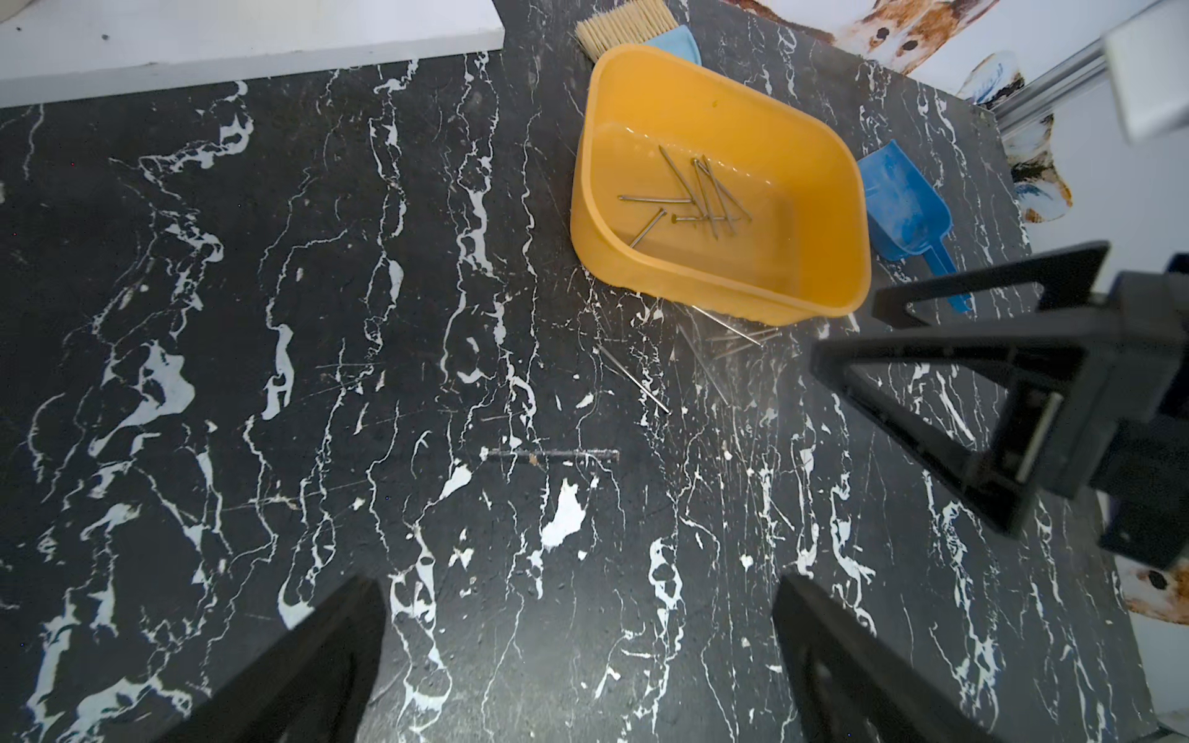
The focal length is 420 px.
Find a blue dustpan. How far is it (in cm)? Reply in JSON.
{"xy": [910, 220], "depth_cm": 45.8}
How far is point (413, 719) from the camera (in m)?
0.224
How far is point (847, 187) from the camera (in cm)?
34.4
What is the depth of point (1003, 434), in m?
0.149
